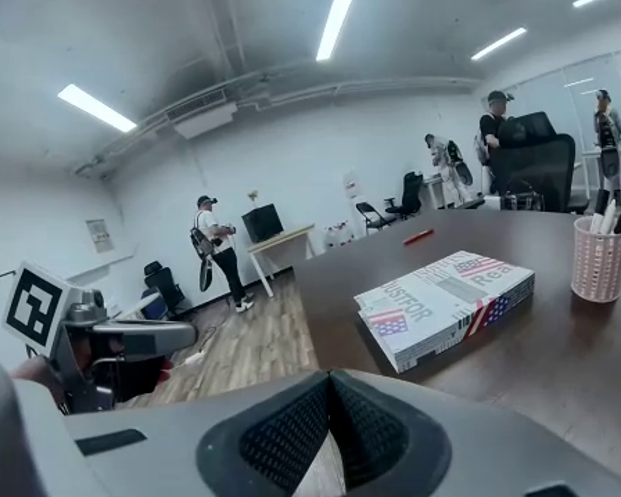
> Which of the two, the surface at [448, 309] or the surface at [476, 400], is further from the camera?
surface at [448, 309]
> Please report the distance between the lens and the surface at [259, 116]. Answer in inches.
136.4
> Is the surface at [376, 141] nearer to the camera than the surface at [465, 326], or the other way round?
surface at [465, 326]
